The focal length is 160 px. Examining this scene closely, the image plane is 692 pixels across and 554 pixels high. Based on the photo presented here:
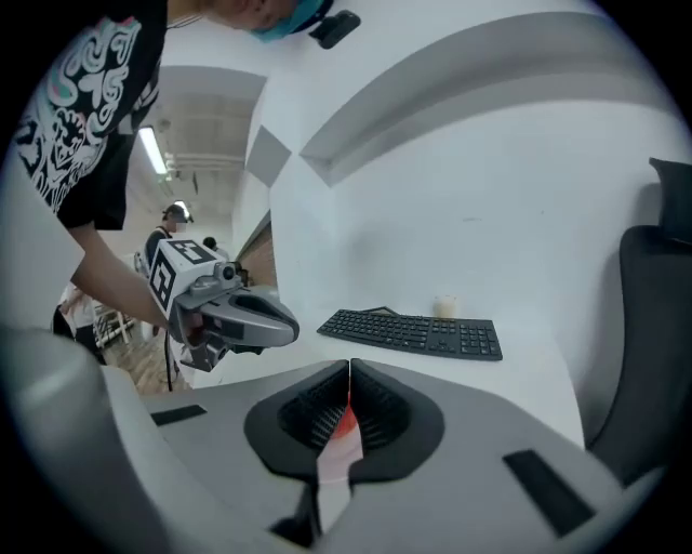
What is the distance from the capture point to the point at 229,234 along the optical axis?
4.39m

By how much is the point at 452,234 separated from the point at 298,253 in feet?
2.02

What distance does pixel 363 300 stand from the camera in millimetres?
714

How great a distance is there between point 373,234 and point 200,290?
0.57m

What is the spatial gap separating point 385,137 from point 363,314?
650 mm

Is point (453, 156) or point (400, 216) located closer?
point (453, 156)

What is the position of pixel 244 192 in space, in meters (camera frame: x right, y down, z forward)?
(-1.796, -1.483, 2.354)

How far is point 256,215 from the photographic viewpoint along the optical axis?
1700mm

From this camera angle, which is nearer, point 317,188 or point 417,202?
point 417,202

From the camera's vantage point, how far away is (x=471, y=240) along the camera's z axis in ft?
1.18

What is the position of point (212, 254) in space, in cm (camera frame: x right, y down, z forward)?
(-18.6, -3.2, 18.4)

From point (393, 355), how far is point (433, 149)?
57.7cm

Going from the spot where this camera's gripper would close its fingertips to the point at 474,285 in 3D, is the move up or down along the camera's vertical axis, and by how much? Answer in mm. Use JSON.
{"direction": "up", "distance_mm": 34}

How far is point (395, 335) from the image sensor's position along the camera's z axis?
0.38m

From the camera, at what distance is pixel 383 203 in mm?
564

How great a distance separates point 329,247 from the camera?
0.81 metres

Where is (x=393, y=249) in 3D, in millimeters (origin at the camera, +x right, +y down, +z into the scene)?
(155, -101, 561)

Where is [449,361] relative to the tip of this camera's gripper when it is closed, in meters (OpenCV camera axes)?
(0.199, 0.108, 0.158)

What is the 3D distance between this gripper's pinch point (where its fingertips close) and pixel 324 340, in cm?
35.9

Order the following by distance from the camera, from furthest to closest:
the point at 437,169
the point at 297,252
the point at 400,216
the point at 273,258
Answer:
the point at 273,258, the point at 297,252, the point at 400,216, the point at 437,169

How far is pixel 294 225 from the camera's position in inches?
29.03

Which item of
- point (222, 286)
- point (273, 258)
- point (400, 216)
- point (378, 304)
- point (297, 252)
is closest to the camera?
point (222, 286)

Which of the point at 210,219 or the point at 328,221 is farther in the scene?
the point at 210,219

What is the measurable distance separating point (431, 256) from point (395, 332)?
0.818ft

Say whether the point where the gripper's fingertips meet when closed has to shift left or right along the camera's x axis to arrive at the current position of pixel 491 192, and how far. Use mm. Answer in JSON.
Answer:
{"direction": "right", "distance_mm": 357}

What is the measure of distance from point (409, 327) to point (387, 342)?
2.96 inches

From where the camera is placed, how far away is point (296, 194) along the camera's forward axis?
705mm
